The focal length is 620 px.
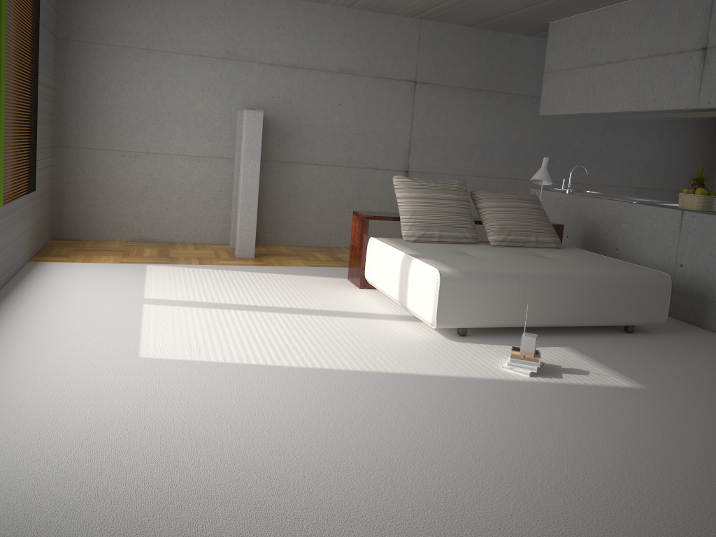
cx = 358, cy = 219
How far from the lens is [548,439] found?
9.96 ft

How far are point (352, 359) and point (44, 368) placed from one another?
1.78 m

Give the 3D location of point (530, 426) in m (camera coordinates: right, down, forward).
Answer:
(0.88, 1.06, 3.17)

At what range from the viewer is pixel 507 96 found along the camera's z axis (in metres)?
8.88

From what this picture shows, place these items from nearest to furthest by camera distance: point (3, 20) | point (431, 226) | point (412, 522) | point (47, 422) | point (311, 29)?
1. point (412, 522)
2. point (47, 422)
3. point (3, 20)
4. point (431, 226)
5. point (311, 29)

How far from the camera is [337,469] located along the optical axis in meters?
2.59

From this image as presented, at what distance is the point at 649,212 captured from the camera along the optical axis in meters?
6.19

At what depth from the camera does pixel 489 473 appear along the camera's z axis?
8.74 feet

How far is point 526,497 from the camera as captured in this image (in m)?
2.49

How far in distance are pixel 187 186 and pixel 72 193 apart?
1.31m

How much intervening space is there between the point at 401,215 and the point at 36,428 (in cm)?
374

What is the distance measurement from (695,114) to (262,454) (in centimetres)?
560

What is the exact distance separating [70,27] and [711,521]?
739cm

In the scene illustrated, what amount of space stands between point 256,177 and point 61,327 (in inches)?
126

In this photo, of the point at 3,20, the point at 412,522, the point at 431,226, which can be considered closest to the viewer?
the point at 412,522

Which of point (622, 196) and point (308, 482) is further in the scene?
point (622, 196)

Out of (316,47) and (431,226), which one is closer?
(431,226)

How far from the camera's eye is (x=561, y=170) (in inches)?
367

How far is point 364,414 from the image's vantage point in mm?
3153

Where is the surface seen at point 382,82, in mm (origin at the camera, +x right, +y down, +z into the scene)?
(332, -1824, 8279)

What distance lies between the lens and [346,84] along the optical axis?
8135mm

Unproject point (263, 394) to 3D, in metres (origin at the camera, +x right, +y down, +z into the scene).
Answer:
(-0.50, 0.94, 3.29)
